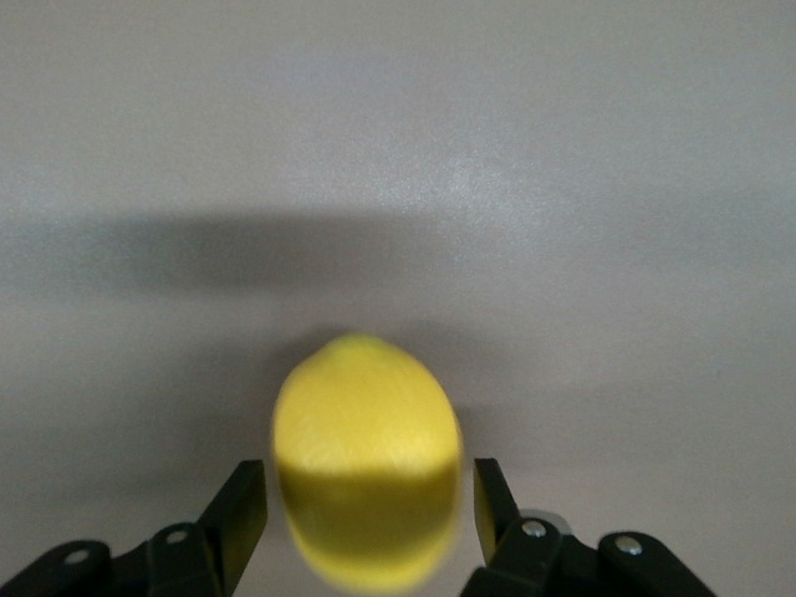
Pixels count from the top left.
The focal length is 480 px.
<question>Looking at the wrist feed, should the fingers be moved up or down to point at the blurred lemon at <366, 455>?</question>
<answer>Up</answer>
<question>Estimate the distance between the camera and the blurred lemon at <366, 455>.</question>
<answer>Approximately 13.4 cm</answer>
